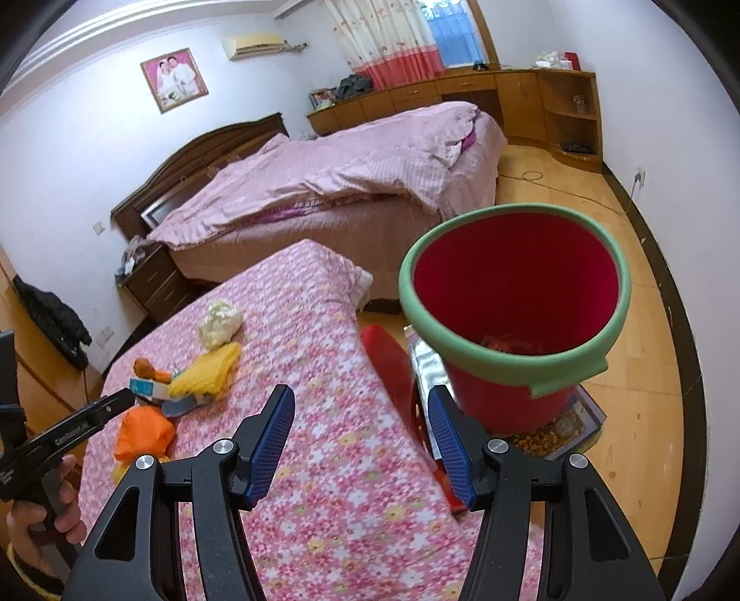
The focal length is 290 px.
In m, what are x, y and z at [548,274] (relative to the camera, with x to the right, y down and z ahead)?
(0.252, -0.057, 0.330)

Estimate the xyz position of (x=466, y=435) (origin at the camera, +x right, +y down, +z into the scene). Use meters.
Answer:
(0.033, 0.038, 0.082)

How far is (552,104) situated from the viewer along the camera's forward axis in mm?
1415

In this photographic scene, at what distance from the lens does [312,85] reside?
2871mm

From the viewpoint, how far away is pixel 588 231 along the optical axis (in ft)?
0.780

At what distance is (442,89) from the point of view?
2091 mm

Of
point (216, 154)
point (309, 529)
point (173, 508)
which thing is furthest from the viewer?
point (216, 154)

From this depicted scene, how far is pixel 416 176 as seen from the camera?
2.200 feet

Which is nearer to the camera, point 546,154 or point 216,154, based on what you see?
point 546,154

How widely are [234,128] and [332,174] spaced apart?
221.1cm

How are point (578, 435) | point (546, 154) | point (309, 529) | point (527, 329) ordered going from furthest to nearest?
1. point (546, 154)
2. point (527, 329)
3. point (578, 435)
4. point (309, 529)

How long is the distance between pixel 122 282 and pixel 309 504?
6.750 ft

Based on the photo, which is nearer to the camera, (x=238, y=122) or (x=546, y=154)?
(x=546, y=154)

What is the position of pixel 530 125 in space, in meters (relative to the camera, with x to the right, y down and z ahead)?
(1.528, -1.751, 1.851)

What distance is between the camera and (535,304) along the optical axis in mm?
375

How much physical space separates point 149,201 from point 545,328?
8.284 ft

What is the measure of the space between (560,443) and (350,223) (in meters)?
0.762

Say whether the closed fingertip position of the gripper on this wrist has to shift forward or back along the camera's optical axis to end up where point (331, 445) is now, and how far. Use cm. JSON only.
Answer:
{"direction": "forward", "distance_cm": 7.2}

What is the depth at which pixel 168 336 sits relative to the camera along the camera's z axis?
438 millimetres

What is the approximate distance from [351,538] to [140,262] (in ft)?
6.930

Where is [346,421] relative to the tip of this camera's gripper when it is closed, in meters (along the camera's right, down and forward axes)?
(-0.015, 0.046, 0.085)

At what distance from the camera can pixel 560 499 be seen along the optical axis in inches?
2.12

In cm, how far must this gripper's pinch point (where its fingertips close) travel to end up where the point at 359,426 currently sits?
9.1

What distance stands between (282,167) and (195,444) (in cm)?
182.5

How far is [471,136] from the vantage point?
106.0 cm

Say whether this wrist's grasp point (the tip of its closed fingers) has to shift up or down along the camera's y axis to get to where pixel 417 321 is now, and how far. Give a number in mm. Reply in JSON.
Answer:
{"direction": "up", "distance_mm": 32}
